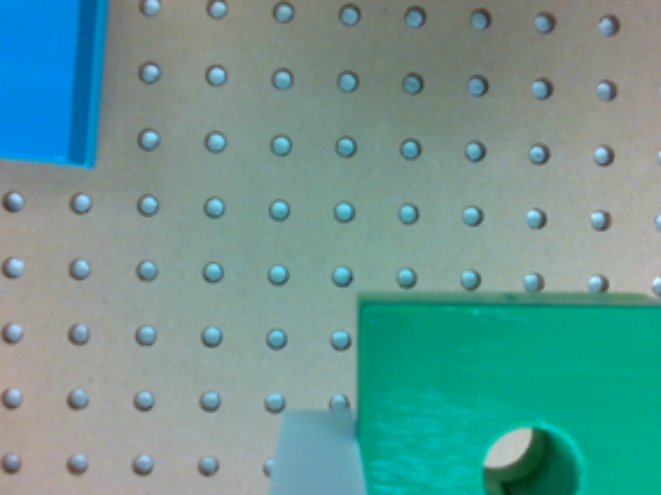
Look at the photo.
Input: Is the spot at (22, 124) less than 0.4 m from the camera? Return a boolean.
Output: True
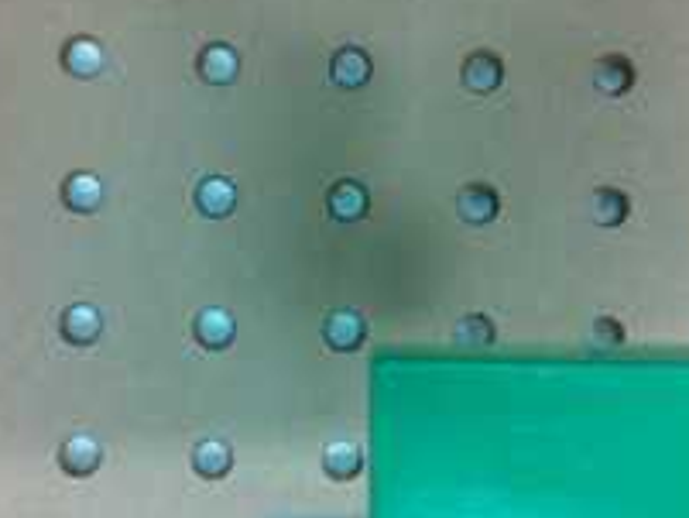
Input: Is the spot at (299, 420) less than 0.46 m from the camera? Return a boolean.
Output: True
